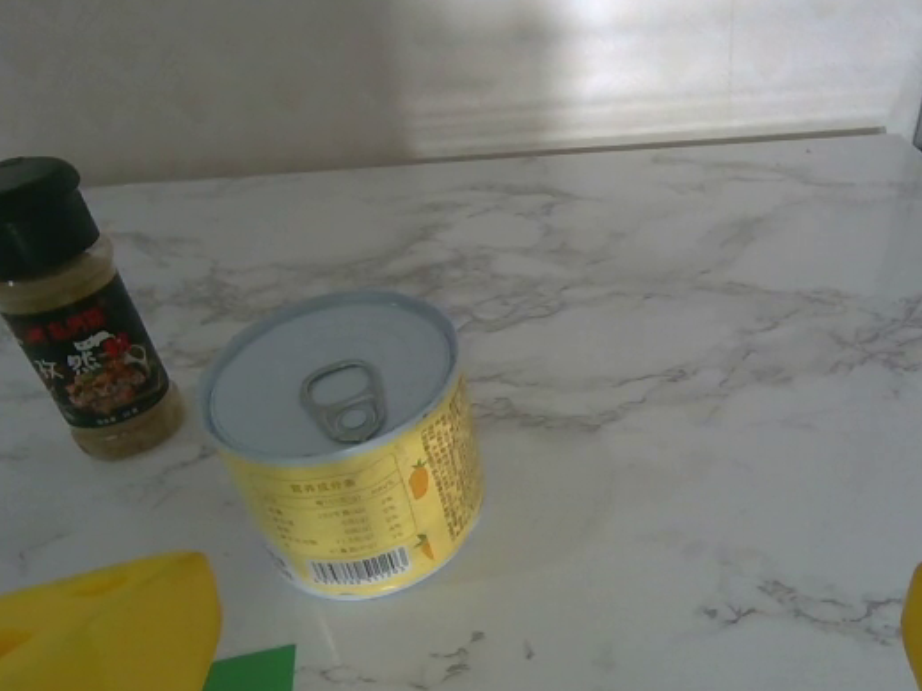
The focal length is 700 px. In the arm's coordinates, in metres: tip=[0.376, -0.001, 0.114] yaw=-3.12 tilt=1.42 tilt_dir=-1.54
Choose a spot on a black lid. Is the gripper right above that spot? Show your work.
Black lid: pixel (38, 219)
Going straight down, the gripper lands: below the picture
Gap right in the picture ≈ -0.161 m
Gap up in the picture ≈ 0.137 m
Picture right, in the arm's axes = (cos(yaw), sin(yaw)) = (cos(-3.12), sin(-3.12)) = (-1.000, -0.022)
Picture up, in the arm's axes = (-sin(yaw), cos(yaw)) = (0.022, -1.000)
Move = gap right × picture right + gap up × picture up = -0.161 × (-1.000, -0.022) + 0.137 × (0.022, -1.000) = (0.164, -0.133) m
New position = tip + move = (0.376, -0.001) + (0.164, -0.133) = (0.540, -0.134) m
Length of the move = √(0.164² + (-0.133)²) = 0.211 m
Lined up (within 0.02 m)? 0.211 ≥ 0.02, so no
